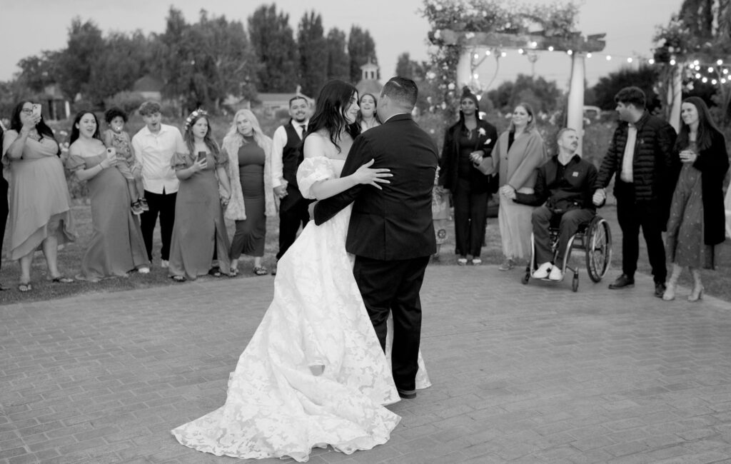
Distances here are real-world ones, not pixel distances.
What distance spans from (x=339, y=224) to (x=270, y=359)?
0.88m

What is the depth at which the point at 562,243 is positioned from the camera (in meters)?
7.84

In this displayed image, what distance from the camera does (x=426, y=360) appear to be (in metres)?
5.50

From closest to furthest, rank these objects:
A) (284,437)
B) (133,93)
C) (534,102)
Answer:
1. (284,437)
2. (534,102)
3. (133,93)

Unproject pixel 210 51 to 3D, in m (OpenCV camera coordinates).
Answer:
(-16.61, -19.28, 79.44)

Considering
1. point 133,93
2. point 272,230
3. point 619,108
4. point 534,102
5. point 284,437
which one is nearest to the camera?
point 284,437

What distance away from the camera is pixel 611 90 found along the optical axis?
184 ft

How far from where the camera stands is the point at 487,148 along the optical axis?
912 centimetres

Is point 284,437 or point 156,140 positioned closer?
point 284,437

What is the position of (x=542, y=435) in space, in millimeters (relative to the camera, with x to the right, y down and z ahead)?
(982, 1125, 4113)

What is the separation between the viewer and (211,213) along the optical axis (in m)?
8.22

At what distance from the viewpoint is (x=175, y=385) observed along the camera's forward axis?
4.90m

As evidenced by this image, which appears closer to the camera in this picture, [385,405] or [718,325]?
[385,405]

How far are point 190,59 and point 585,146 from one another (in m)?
65.7

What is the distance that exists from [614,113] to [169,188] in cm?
3762

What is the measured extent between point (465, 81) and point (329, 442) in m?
9.78

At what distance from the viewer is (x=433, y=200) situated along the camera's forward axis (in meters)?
9.24

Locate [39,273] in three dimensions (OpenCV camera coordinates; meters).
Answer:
(-3.72, 0.48, 8.48)

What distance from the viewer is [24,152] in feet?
24.8

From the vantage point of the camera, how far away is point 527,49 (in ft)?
44.4

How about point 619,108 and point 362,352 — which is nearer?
point 362,352

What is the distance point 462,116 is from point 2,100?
5711cm

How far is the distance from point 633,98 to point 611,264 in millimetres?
2556
